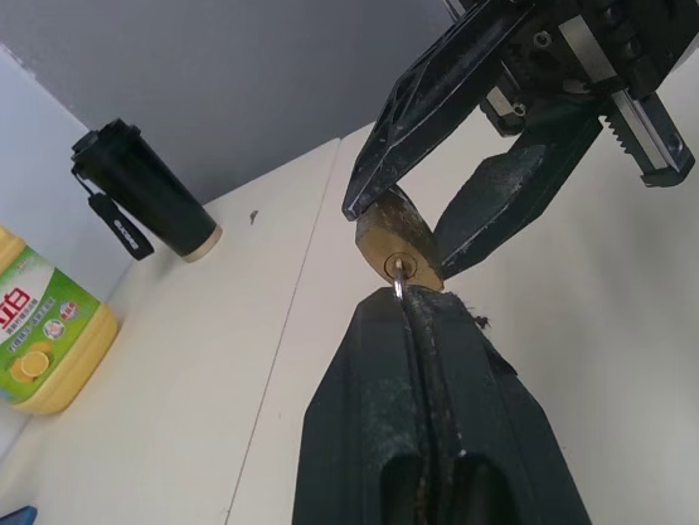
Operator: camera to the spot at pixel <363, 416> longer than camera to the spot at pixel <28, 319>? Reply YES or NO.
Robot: NO
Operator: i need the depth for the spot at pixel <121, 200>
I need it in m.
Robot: Roughly 0.563 m from the viewpoint.
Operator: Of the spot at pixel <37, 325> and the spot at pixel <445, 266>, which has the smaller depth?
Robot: Pretty sure it's the spot at pixel <445, 266>.
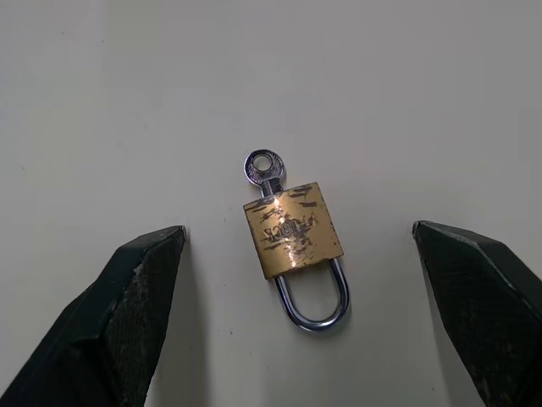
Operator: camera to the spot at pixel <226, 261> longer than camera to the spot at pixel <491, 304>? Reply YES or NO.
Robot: YES
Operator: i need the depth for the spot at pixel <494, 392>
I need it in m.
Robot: Roughly 0.066 m from the viewpoint.
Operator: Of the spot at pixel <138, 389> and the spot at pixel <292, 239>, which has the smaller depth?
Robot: Pretty sure it's the spot at pixel <138, 389>.
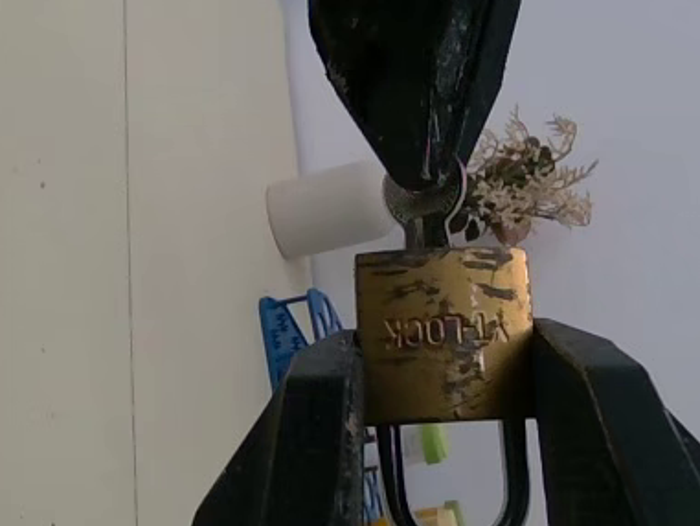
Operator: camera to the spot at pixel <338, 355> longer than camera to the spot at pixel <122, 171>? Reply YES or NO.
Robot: NO
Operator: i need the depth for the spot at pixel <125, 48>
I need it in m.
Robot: Roughly 0.455 m from the viewpoint.
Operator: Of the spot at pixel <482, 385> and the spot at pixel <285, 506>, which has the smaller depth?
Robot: Pretty sure it's the spot at pixel <285, 506>.
